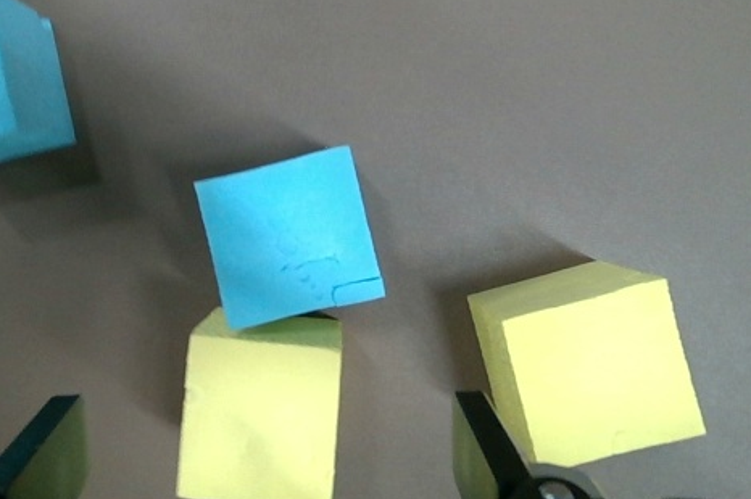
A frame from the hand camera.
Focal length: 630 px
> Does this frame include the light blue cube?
Yes.
